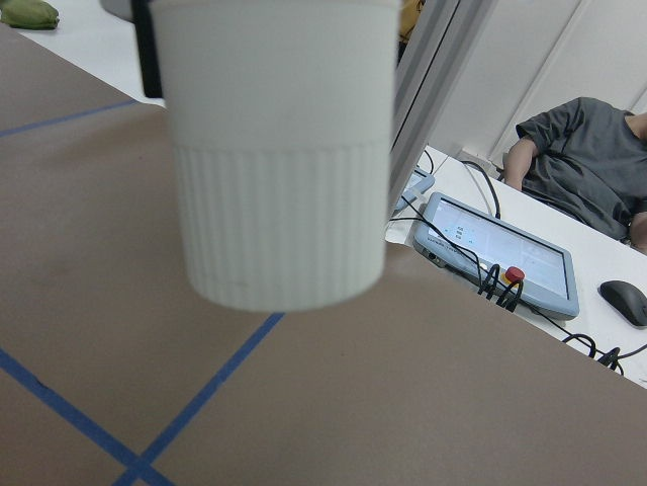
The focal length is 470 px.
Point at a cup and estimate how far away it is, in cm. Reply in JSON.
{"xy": [278, 182], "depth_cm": 11.2}
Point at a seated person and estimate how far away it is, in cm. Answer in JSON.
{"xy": [586, 152], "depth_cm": 158.7}
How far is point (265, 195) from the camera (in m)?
0.11
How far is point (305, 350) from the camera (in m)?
0.44
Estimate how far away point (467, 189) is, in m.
1.10
